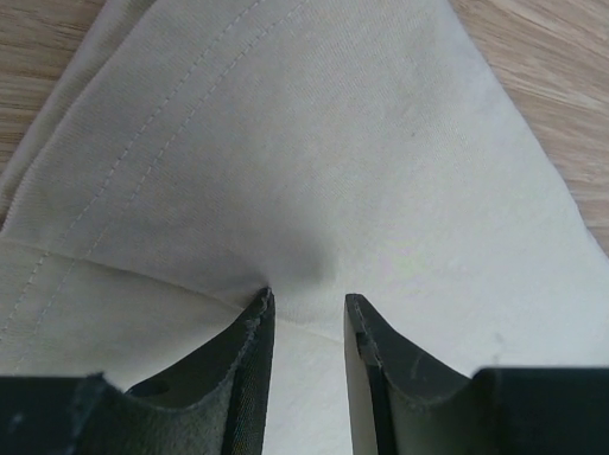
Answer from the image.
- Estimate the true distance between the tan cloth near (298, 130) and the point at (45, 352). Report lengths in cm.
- Measured point to point, the tan cloth near (298, 130) and the point at (45, 352) are 9cm apart.
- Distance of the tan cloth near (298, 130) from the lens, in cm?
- Judging by eye, the tan cloth near (298, 130) is 13cm from the camera.
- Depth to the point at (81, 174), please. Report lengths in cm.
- The camera is separated from the point at (81, 174) by 10cm.
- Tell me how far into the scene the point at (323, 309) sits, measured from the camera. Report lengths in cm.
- Judging by eye, the point at (323, 309) is 17cm from the camera.
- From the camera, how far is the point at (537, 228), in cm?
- In camera coordinates, the point at (537, 228) has a depth of 23cm.
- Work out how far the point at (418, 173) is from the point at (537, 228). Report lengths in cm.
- The distance separating the point at (418, 173) and the point at (537, 228) is roughly 10cm.
